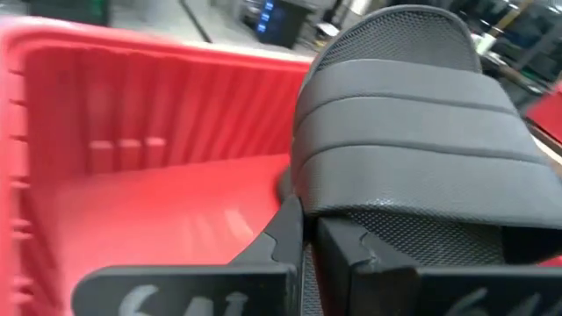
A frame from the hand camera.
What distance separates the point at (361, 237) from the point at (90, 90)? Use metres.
Approx. 0.321 metres.

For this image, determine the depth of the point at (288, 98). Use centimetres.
Approx. 43.0 centimetres.

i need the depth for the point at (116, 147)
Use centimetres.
Approx. 36.0 centimetres.

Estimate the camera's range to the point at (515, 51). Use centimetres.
Approx. 345.0 centimetres.

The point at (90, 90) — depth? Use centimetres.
Approx. 28.9 centimetres.

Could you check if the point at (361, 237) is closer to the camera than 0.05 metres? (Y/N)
N.

